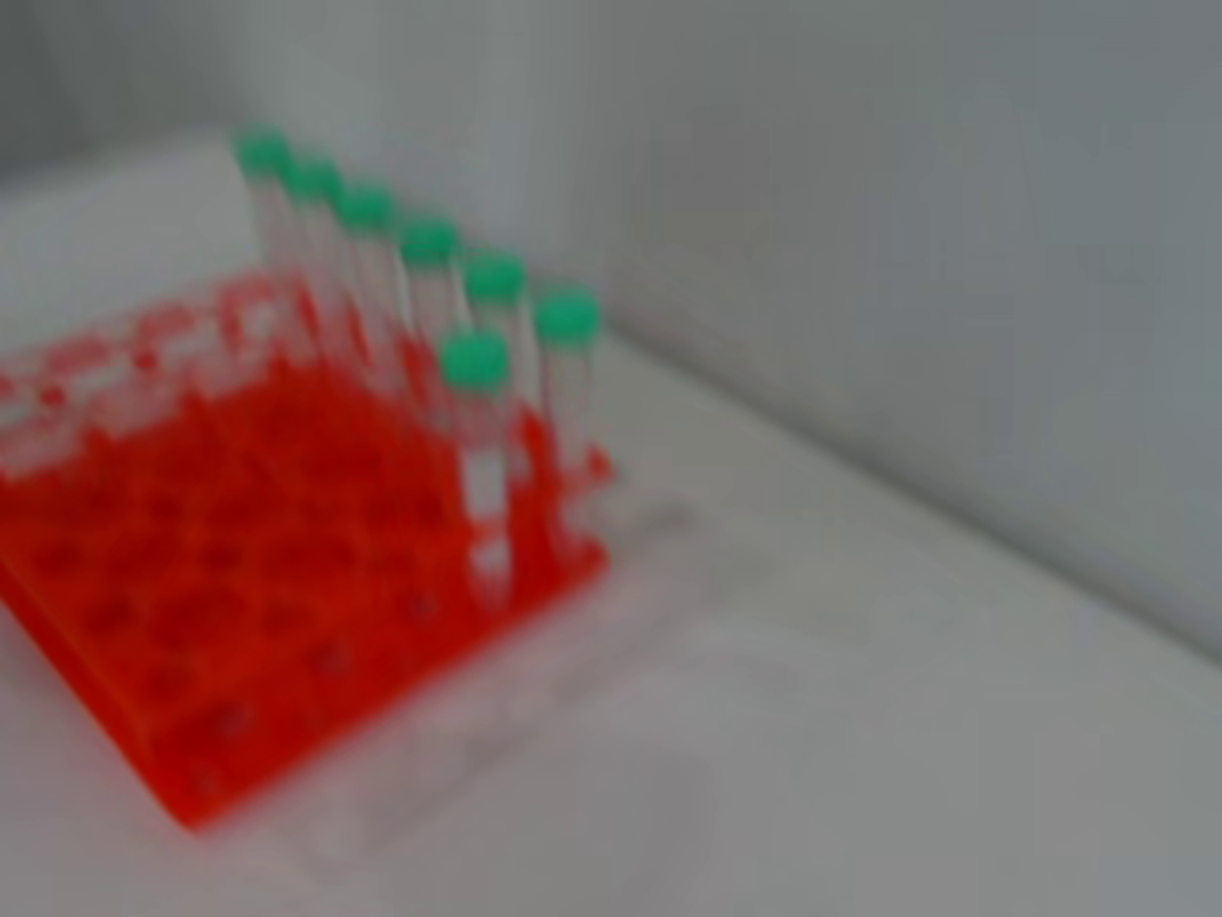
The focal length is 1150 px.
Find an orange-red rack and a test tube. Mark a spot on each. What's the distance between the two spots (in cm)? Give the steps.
Orange-red rack: at (235, 535), depth ≈ 37.7 cm
Test tube: at (260, 151), depth ≈ 46.4 cm
Difference in the image plane ≈ 14.9 cm
Depth difference = 46.4 − 37.7 = 8.7 cm
Distance = √(difference in the image plane² + depth difference²) = √(14.9² + 8.7²) = 17.3 cm
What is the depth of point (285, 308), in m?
0.49
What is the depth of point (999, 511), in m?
0.48
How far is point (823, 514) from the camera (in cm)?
47.7
